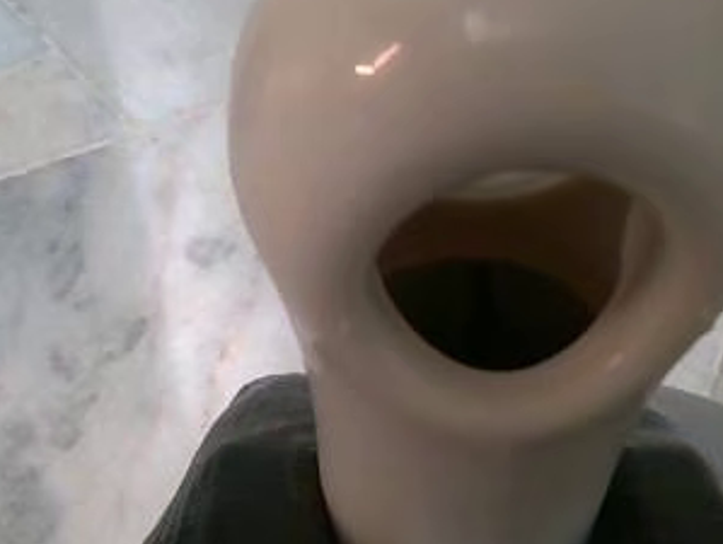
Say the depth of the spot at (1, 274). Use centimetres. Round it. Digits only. 67
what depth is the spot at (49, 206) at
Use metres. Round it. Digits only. 0.66
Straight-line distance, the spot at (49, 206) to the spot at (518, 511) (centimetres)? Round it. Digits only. 64
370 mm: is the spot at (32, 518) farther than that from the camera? Yes
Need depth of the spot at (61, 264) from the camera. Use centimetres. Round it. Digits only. 67
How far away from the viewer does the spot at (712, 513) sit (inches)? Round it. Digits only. 3
